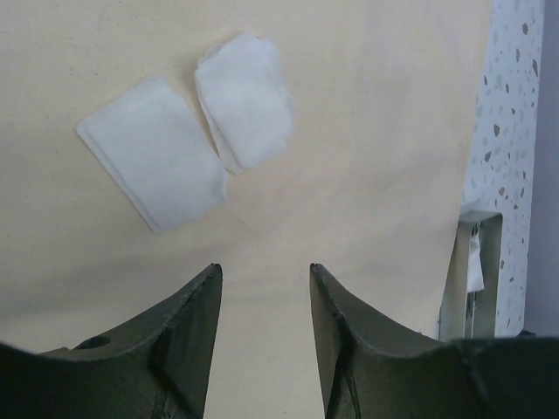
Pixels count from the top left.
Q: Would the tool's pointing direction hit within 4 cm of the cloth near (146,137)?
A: no
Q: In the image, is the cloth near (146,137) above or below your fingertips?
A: above
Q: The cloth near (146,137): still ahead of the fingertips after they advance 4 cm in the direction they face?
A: yes
